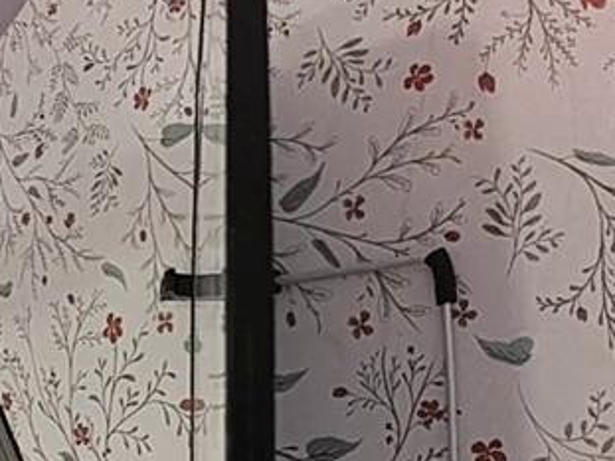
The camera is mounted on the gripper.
The depth of pixel [228, 418] is 7.6 cm.
Looking at pixel [91, 135] and pixel [521, 194], what sits nearer the lens is pixel [521, 194].
Measured point to point, pixel [562, 250] and pixel [574, 232] are 1.0 cm apart.
Looking at pixel [356, 135] and pixel [562, 250], the one further back is pixel [356, 135].
Pixel [574, 232] has a depth from the camera of 29.8 cm.
Measured from the camera, pixel [293, 309] is 36.4 cm away.
Between pixel [228, 418] and pixel [521, 194], the distance is 26.7 cm.
